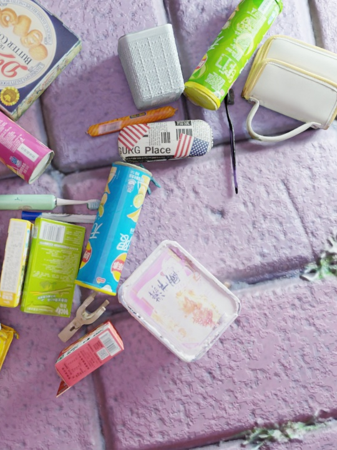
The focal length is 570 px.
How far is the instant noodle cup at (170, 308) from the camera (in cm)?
95.3
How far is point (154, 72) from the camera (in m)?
0.919
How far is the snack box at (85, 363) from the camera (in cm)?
91.9
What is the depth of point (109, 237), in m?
0.904
